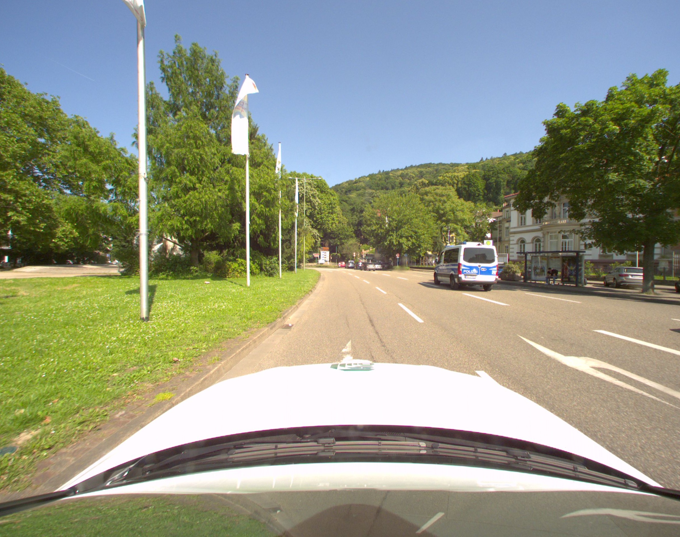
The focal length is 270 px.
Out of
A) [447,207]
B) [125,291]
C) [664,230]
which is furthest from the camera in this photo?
[447,207]

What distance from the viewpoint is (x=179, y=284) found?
13.6m

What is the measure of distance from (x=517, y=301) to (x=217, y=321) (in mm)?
10016

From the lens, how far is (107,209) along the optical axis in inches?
575

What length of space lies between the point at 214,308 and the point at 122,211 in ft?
40.3

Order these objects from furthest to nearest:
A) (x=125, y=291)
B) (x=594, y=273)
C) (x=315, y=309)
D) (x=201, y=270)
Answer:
(x=594, y=273), (x=201, y=270), (x=125, y=291), (x=315, y=309)

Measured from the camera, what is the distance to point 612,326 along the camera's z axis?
5969 millimetres

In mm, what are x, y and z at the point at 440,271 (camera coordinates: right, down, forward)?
(6139, 203, 16195)

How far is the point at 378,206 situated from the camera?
50.0 meters

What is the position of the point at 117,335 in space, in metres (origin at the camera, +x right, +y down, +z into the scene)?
(-3.72, 1.10, 4.66)

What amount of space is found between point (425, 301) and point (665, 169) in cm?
1596

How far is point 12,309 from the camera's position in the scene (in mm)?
6152

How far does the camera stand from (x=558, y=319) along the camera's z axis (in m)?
6.67

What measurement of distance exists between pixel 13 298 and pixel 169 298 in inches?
150

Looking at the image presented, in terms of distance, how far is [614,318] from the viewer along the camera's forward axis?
690 centimetres

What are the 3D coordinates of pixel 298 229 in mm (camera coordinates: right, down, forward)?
(-4859, -4533, 31603)

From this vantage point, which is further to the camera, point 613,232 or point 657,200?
point 613,232

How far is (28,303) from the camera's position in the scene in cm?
693

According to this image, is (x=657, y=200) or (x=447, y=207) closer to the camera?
(x=657, y=200)

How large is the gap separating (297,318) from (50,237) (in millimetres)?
37634

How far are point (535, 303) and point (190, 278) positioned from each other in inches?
731

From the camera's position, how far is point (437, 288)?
14.6 metres
